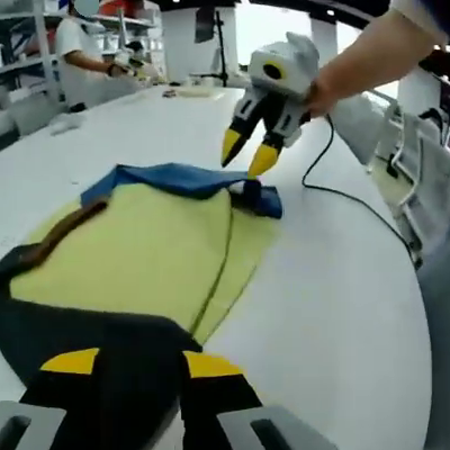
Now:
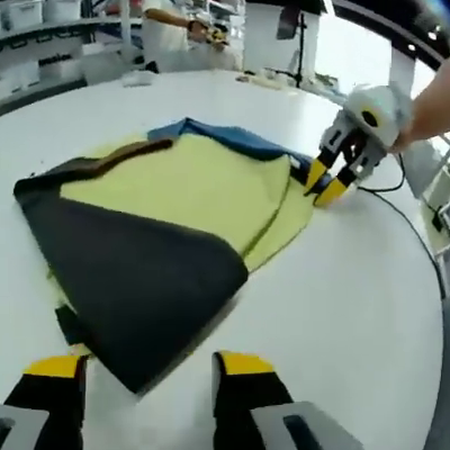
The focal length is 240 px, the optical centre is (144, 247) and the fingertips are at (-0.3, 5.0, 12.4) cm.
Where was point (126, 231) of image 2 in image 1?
[78, 328]
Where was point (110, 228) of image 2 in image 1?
[63, 328]
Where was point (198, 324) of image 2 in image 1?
[167, 403]
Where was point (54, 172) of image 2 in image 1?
out of view
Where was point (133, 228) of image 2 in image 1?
[83, 325]
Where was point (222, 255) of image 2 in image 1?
[170, 336]
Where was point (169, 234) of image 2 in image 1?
[117, 325]
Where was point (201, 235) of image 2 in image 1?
[151, 321]
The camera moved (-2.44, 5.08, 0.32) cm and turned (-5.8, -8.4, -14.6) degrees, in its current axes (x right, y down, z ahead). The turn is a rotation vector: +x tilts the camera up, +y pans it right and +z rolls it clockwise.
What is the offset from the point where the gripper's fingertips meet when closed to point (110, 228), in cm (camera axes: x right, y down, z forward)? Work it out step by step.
In image 1: (63, 328)
Lens distortion: too large to triangulate
Depth by eye ~ 19.4 cm
Right of the camera = (x - centre x) * depth / focal length = (110 - 144) * 19.4 / 240 = -2.7 cm
Down from the camera = (y - centre y) * depth / focal length = (228 - 247) * 19.4 / 240 = -1.5 cm
From the fingertips = (right, down, depth) - fingertips = (-2.7, -1.5, 19.4) - (-0.3, 5.0, 12.4) = (-2.4, -6.5, 7.0) cm
Would the fingertips close on that exact spot? no
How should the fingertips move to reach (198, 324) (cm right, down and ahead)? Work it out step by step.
In image 1: (167, 403)
Lens distortion: too large to triangulate
Depth by eye ~ 13.3 cm
Right of the camera ~ 3.2 cm
Down from the camera ~ 4.5 cm
From the fingertips = (right, down, depth) - fingertips = (3.2, 4.5, 13.3) - (-0.3, 5.0, 12.4) = (3.5, -0.5, 0.9) cm
Would the fingertips close on that exact spot? maybe
